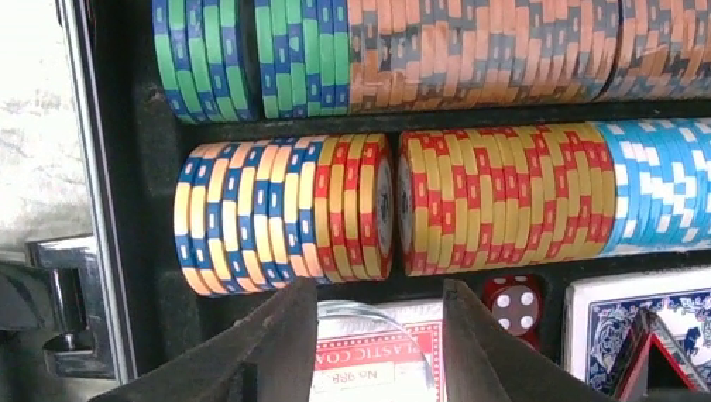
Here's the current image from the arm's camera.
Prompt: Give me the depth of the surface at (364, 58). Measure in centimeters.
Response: About 14.3 cm from the camera.

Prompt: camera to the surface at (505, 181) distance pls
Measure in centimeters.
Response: I'd estimate 15.3 cm.

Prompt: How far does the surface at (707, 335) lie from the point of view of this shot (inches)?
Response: It's roughly 7.6 in from the lens.

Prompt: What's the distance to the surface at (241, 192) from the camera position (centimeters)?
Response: Approximately 14.8 cm.

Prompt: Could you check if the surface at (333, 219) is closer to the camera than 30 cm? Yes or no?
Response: yes

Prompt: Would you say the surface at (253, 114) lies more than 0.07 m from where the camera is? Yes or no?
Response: yes

